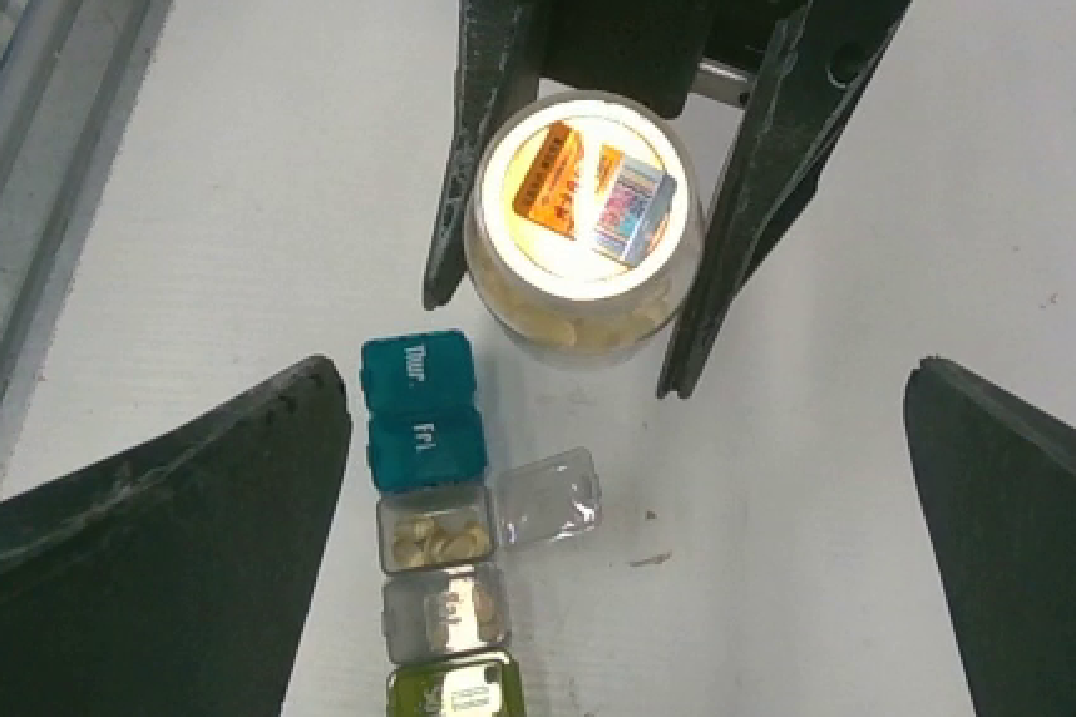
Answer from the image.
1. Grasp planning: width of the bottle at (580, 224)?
Around 4.1cm.
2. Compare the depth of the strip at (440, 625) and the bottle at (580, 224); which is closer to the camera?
The bottle.
